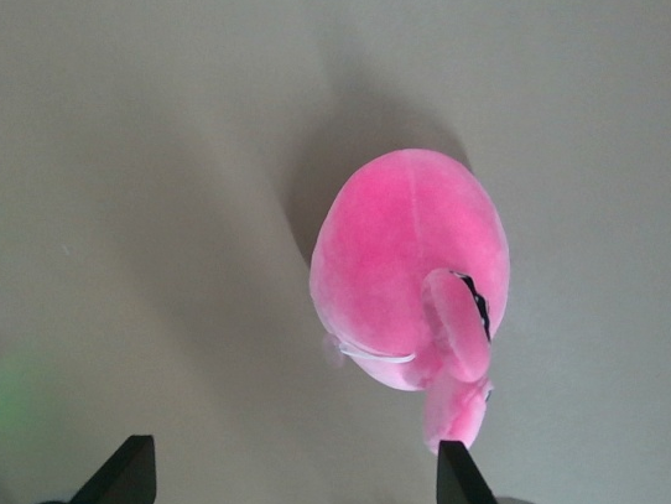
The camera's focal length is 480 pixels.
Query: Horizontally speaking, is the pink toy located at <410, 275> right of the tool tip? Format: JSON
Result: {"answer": true}
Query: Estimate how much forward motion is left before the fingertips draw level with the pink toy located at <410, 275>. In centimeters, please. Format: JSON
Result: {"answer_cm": 13.5}
